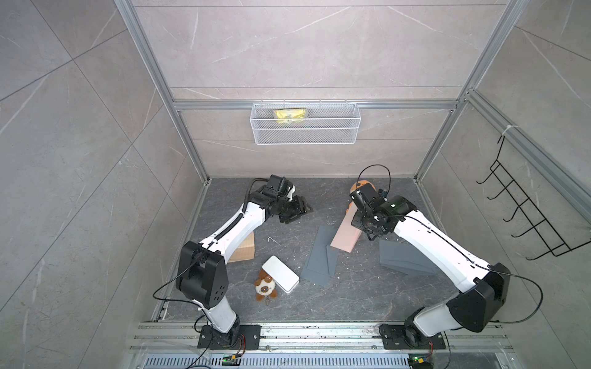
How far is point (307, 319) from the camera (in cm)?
78.7
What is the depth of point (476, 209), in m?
0.891
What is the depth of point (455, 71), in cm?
85.5
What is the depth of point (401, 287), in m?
0.860
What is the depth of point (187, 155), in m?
1.110
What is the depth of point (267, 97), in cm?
93.6
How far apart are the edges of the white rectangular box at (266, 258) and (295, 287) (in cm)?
15.5
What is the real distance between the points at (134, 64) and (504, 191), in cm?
131.6
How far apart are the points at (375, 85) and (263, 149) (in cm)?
58.5
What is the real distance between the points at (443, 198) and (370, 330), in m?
0.721
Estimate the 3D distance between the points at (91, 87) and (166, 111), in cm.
33.5
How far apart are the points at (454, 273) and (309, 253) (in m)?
0.571
